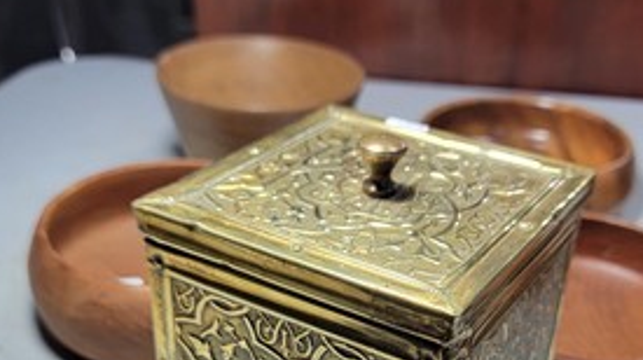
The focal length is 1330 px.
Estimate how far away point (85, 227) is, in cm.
65.4
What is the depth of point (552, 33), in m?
0.924
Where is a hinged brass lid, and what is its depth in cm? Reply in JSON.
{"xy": [372, 216], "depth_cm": 46.0}
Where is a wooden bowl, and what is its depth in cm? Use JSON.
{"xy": [99, 265], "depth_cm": 63.5}
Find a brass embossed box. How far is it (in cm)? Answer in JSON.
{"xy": [358, 347], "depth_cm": 44.0}
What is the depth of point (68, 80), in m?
0.904
